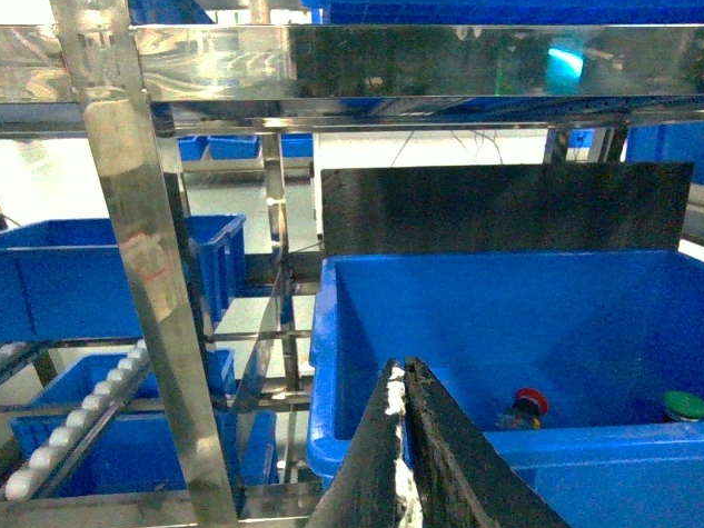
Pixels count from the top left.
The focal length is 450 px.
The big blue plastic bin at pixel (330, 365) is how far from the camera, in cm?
Roughly 34.8 centimetres.
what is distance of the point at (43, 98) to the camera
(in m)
Its depth is about 0.236 metres.
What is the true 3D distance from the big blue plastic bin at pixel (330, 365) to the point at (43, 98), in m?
Around 0.244 metres.
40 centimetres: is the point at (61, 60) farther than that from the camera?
no
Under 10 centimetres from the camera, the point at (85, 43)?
no
